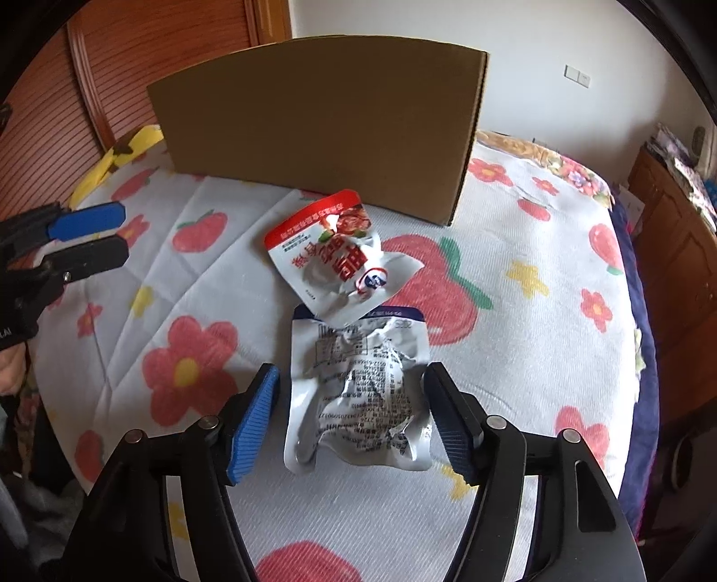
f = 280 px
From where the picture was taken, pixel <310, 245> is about 7 in away.
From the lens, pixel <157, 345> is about 5 in away.
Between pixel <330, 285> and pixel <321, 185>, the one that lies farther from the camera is pixel <321, 185>.
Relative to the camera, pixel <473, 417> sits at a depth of 3 in.
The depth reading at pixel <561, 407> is 4 in.
